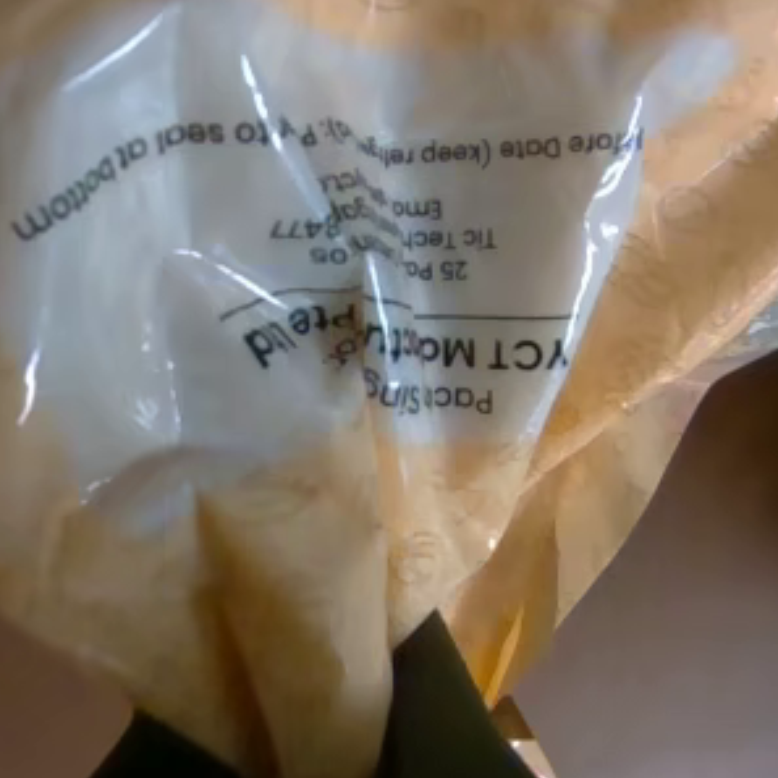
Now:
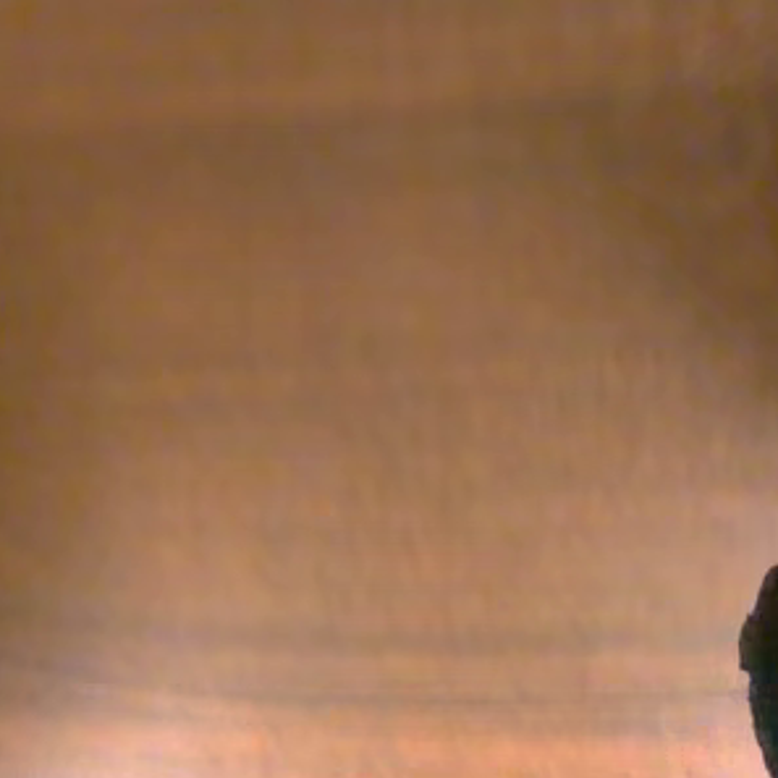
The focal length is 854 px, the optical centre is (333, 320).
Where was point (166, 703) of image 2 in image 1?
out of view
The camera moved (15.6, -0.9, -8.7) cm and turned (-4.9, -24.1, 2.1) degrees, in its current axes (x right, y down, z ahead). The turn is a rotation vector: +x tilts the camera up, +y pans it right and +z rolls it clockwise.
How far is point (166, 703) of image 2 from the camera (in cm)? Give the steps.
Match in image 1: out of view, so can't triangulate
Depth ≈ 38.7 cm
